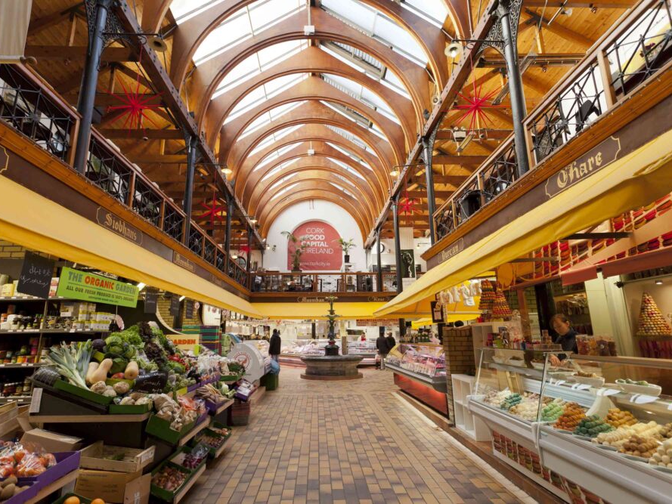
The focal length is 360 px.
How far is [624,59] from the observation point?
20.8ft

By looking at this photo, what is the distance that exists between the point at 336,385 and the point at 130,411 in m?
8.41

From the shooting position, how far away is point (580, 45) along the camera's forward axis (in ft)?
27.2

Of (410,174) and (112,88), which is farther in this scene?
(410,174)

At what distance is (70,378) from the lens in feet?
8.89

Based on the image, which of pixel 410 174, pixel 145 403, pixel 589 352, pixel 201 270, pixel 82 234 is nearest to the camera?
pixel 145 403

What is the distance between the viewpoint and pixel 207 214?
1478 cm

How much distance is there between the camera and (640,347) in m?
6.21

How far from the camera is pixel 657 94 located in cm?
299

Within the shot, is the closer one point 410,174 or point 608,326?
point 608,326

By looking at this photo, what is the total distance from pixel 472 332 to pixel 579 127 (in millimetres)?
2999

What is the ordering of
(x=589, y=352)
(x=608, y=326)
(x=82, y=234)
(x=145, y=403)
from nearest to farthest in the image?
(x=145, y=403) → (x=82, y=234) → (x=589, y=352) → (x=608, y=326)

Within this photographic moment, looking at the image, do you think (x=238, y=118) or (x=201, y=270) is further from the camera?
(x=238, y=118)

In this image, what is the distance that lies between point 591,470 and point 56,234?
4.24 meters

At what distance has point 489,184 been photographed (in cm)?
670

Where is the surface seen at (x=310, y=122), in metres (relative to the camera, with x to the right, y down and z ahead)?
(-1.23, -6.19, 17.06)

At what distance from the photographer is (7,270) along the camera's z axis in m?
5.42

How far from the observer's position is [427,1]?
942 centimetres

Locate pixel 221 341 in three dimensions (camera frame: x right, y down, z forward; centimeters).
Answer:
(-364, 283, 1136)

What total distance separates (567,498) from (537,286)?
6600 mm

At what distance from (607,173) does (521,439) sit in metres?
2.22

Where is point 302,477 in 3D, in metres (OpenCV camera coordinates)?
(-0.34, 2.33, 3.69)

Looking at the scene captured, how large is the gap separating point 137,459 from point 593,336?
17.2ft
